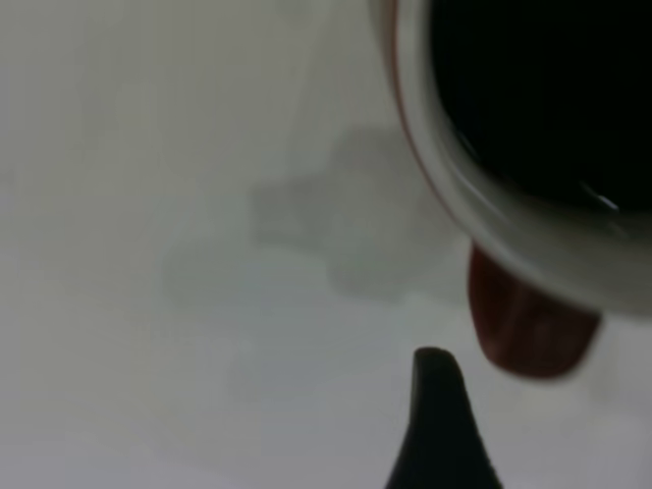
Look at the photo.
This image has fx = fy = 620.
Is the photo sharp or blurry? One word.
Blurry
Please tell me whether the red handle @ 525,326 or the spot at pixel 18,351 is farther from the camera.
the spot at pixel 18,351
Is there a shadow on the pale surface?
Yes, a soft grey one.
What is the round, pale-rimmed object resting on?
It appears to be on a pale, plain surface.
